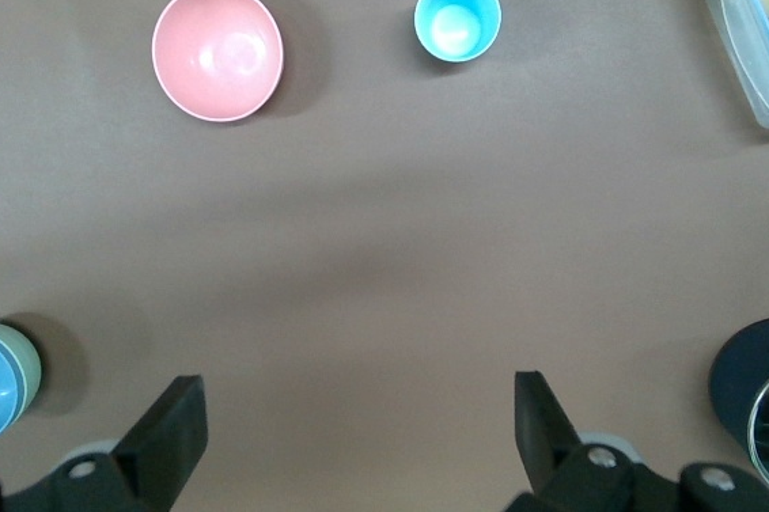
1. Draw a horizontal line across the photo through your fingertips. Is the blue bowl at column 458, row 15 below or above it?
Above.
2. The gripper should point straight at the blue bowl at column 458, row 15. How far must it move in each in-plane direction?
Right: 7.7 centimeters / up: 19.2 centimeters.
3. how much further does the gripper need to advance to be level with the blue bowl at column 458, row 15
Approx. 39.7 centimeters.
